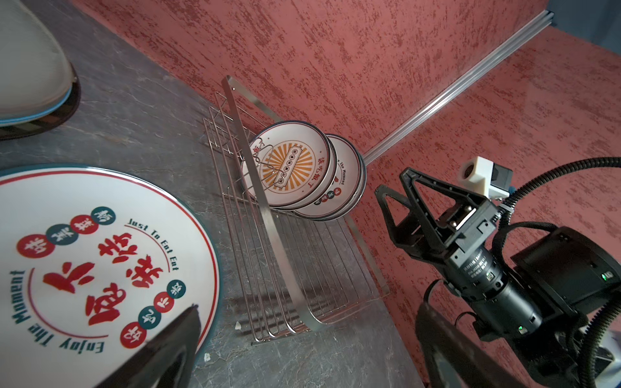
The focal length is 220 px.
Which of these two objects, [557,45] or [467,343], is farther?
[557,45]

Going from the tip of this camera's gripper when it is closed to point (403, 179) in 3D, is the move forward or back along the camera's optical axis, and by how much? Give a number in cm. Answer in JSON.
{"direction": "forward", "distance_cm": 13.2}

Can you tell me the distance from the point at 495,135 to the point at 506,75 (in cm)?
22.2

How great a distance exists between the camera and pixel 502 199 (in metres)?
0.261

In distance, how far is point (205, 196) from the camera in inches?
13.44

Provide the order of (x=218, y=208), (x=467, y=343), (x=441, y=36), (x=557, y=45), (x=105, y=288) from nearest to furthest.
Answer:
(x=467, y=343), (x=105, y=288), (x=218, y=208), (x=441, y=36), (x=557, y=45)

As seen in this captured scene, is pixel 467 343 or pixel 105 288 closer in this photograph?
pixel 467 343

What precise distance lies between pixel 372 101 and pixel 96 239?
30.14 inches

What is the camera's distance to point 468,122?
0.801m

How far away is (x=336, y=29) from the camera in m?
0.532

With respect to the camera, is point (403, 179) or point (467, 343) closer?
point (467, 343)

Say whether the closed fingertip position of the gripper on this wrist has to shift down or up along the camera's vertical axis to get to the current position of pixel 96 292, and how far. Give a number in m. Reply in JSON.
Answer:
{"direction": "down", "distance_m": 0.024}

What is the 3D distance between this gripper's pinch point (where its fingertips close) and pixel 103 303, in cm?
18.4

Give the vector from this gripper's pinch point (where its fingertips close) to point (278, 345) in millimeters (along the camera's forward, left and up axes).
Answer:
(202, 39, -143)

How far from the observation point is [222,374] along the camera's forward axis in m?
0.221

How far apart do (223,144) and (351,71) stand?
41.9 cm

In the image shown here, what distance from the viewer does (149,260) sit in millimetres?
219

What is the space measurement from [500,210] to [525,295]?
8.5 centimetres

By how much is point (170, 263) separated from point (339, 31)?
583 millimetres

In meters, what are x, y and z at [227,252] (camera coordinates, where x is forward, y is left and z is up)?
(0.314, 0.115, -0.080)

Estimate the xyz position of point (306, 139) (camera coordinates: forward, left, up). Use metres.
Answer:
(0.433, 0.002, 0.099)

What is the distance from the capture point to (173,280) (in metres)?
0.227

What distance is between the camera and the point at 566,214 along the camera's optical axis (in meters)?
0.598

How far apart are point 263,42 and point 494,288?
0.580 m

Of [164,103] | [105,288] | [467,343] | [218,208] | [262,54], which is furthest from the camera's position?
[262,54]

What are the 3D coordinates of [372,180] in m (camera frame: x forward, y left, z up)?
(0.950, -0.279, 0.048)

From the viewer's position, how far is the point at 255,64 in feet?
1.740
